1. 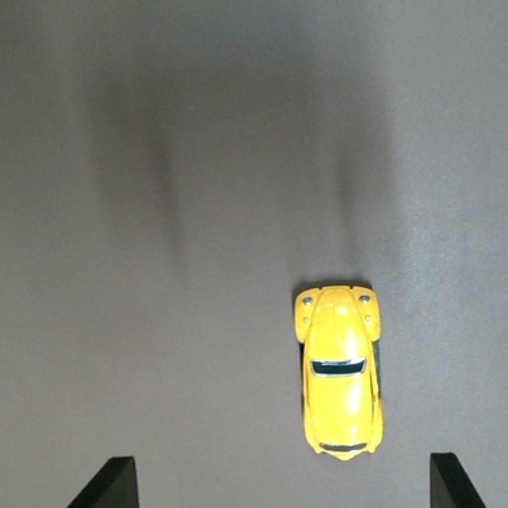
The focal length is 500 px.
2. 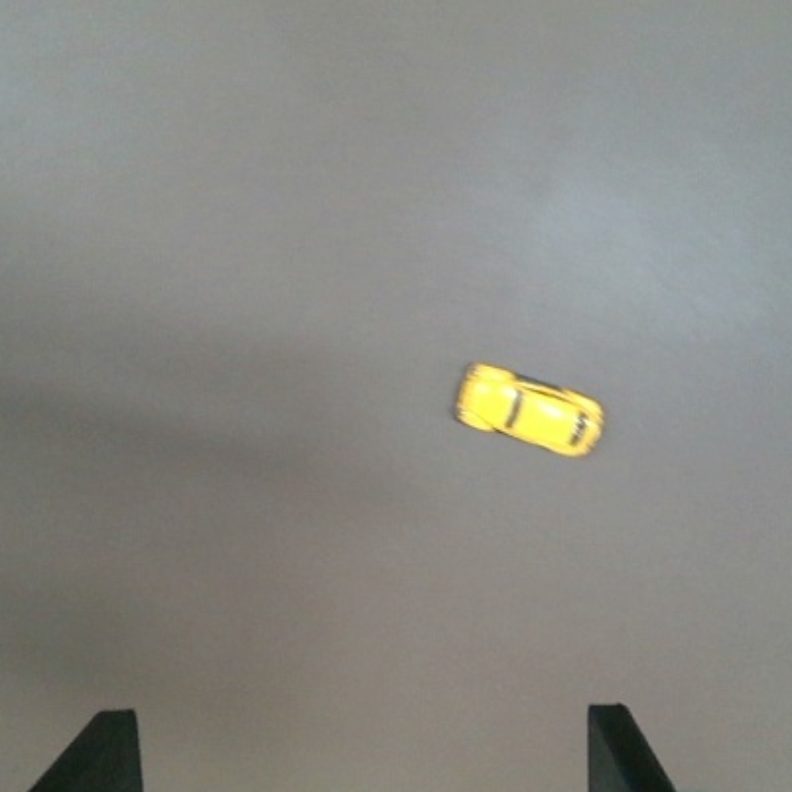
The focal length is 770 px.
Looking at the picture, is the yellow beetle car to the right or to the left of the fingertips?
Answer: right
